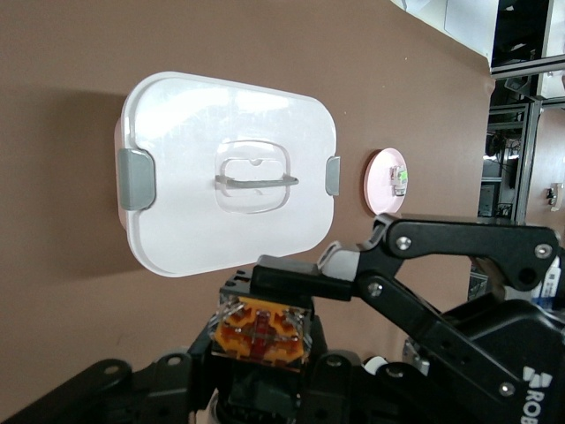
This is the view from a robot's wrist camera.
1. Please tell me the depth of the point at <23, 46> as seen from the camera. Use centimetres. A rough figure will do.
41
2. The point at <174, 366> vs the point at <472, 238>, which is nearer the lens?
point at <174, 366>
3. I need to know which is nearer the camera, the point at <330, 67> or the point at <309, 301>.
point at <309, 301>
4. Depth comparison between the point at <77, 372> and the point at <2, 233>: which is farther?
point at <77, 372>
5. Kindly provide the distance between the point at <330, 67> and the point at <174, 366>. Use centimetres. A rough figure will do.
74
